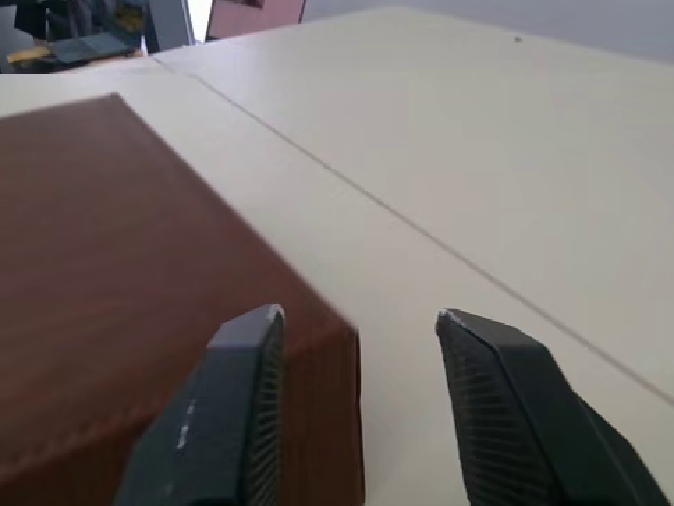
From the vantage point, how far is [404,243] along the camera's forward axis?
0.29 meters

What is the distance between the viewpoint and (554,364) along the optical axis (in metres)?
0.07

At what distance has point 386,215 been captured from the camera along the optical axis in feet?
1.04

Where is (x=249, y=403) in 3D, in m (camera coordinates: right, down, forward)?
(-0.011, 0.019, 0.066)

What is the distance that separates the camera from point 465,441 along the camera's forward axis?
0.281ft

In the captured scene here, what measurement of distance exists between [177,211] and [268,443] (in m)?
0.12

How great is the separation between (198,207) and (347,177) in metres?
0.19

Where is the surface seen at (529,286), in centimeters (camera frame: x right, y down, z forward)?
(9.1, 1.6, 25.8)

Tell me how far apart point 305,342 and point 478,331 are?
0.05 meters

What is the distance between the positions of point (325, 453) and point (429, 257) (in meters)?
0.15

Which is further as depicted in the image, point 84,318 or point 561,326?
point 561,326

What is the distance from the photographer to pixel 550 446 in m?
0.06

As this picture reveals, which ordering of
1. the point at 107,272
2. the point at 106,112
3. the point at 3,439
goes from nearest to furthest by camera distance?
the point at 3,439 < the point at 107,272 < the point at 106,112

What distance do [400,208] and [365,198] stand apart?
0.02 metres

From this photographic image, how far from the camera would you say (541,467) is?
0.199 feet

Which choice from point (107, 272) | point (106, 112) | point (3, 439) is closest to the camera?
point (3, 439)

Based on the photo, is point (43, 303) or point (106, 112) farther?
point (106, 112)

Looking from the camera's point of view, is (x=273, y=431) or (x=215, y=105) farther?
(x=215, y=105)

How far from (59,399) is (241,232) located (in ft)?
0.23

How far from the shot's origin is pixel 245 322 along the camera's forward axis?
8.8cm

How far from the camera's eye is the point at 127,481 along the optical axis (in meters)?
0.06

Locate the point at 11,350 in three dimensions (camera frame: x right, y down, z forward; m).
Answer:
(-0.075, 0.022, 0.120)

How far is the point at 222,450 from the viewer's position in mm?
59
